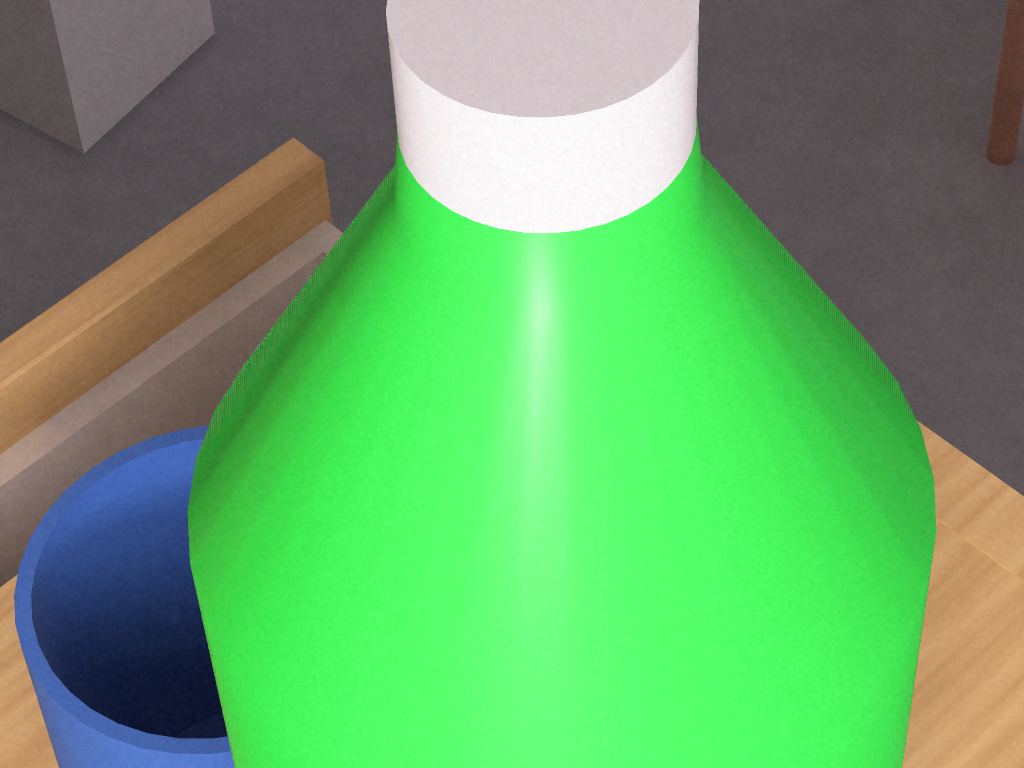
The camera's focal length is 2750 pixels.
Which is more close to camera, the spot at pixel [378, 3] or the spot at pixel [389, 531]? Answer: spot at pixel [389, 531]
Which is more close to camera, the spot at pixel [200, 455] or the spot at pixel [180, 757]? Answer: spot at pixel [200, 455]
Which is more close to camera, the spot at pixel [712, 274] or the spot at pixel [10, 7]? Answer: spot at pixel [712, 274]
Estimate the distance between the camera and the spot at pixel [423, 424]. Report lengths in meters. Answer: 0.283
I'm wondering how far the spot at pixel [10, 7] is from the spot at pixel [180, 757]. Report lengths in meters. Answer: 2.192
